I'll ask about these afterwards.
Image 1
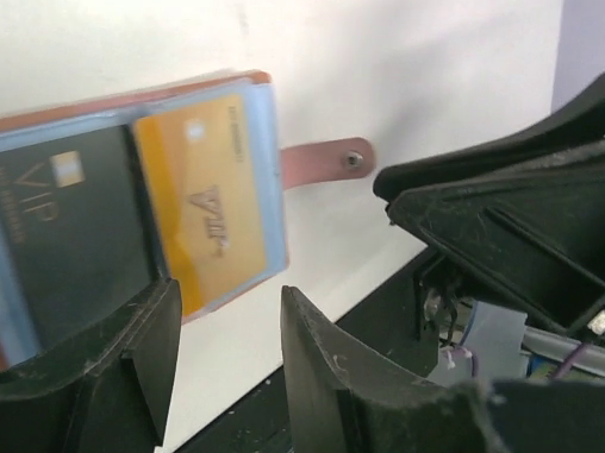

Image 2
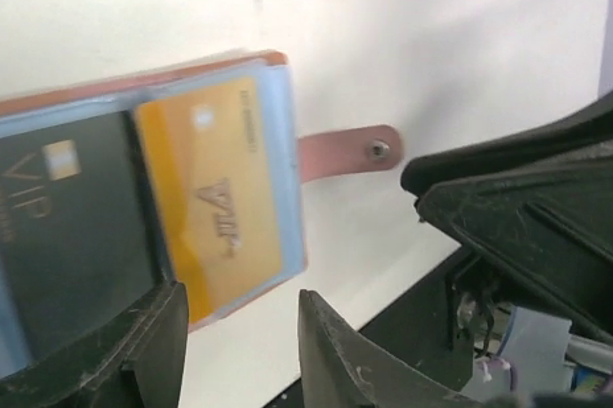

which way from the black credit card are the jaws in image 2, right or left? Right
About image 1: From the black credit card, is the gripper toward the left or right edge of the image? Right
